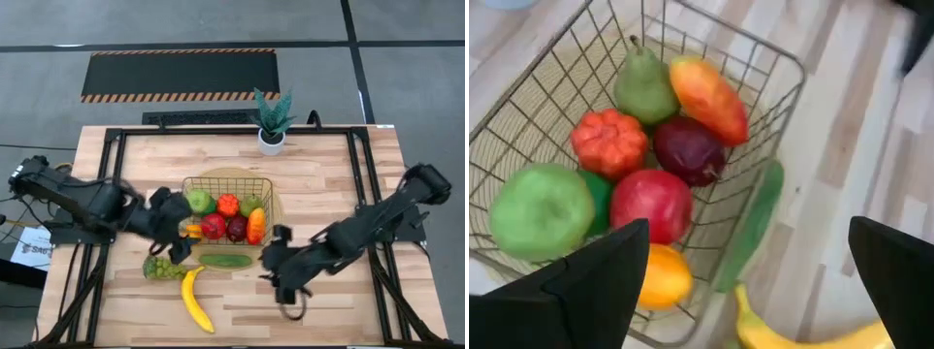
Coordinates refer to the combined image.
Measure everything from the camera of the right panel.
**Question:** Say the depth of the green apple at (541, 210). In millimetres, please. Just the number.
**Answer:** 243

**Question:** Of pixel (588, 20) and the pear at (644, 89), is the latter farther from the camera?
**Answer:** Nope.

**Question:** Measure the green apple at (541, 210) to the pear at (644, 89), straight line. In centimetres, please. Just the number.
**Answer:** 16.7

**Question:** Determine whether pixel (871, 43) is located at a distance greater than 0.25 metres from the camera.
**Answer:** Yep.

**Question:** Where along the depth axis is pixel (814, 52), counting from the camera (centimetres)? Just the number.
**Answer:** 47.1

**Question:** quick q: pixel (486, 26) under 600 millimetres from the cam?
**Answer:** Yep.

